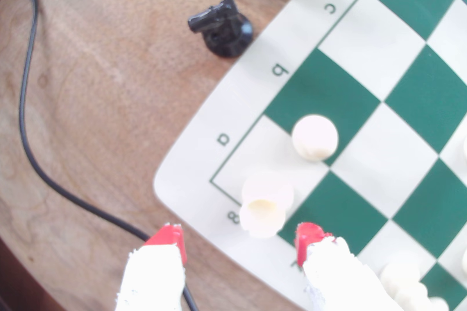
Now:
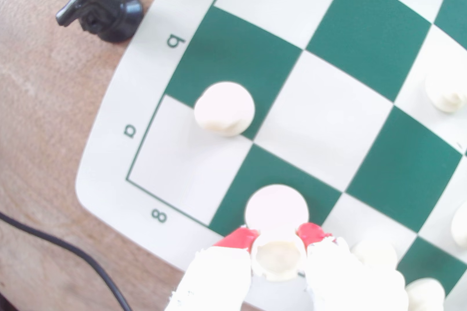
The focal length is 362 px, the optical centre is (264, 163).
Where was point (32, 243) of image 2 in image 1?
[83, 224]
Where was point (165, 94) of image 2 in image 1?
[263, 114]
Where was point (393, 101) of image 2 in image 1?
[438, 153]
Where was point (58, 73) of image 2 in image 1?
[154, 70]
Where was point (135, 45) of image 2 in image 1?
[242, 64]
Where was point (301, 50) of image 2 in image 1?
[380, 102]
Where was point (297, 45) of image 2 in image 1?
[377, 97]
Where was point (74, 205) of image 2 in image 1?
[146, 196]
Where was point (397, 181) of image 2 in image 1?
[430, 216]
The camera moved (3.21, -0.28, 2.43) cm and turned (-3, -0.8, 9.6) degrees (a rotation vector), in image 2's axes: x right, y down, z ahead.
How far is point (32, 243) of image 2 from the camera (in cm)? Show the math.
Same point in image 1: (83, 224)
Lens distortion: too large to triangulate
Estimated depth ≈ 13.8 cm
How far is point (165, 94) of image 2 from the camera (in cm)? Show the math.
Same point in image 1: (263, 114)
Lens distortion: too large to triangulate
Estimated depth ≈ 11.9 cm
